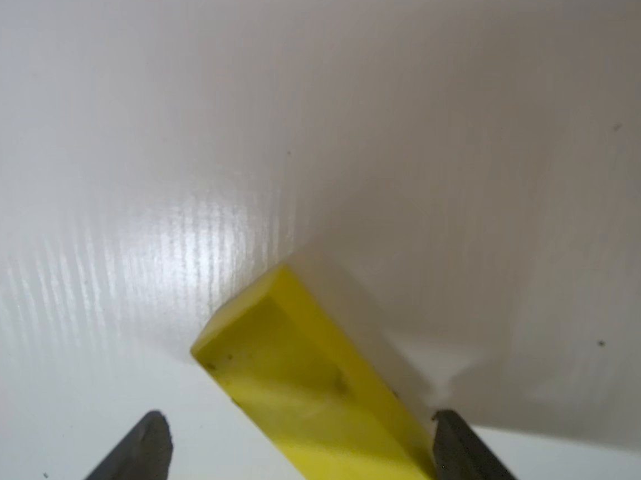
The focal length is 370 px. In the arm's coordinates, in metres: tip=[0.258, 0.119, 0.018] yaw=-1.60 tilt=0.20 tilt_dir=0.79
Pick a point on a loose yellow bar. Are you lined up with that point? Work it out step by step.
Loose yellow bar: pixel (307, 392)
Going straight down, the gripper lands at: (298, 434)
Error right in the image ≈ 0.003 m
Error up in the image ≈ 0.013 m
Image right, in the arm's axes = (cos(yaw), sin(yaw)) = (cos(-1.60), sin(-1.60)) = (-0.029, -1.000)
Image up, in the arm's axes = (-sin(yaw), cos(yaw)) = (1.000, -0.029)
Move = error right × image right + error up × image up = 0.003 × (-0.029, -1.000) + 0.013 × (1.000, -0.029) = (0.013, -0.003) m
New position = tip + move = (0.258, 0.119) + (0.013, -0.003) = (0.271, 0.116) m
Distance to move = √(0.013² + (-0.003)²) = 0.013 m
Lined up (within 0.02 m)? 0.013 < 0.02, so yes
